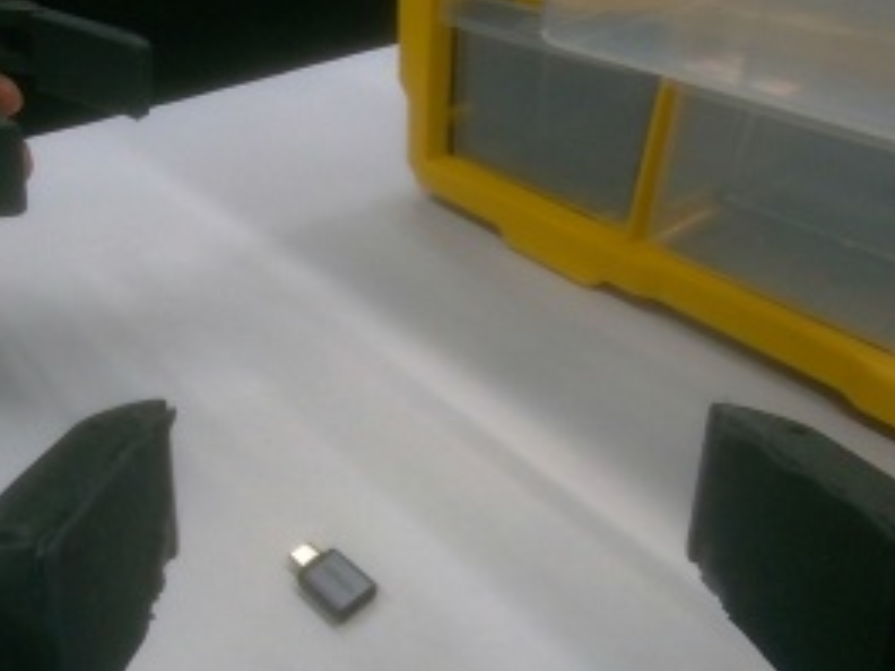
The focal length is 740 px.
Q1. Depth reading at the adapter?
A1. ~205 mm

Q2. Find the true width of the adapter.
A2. ~16 mm

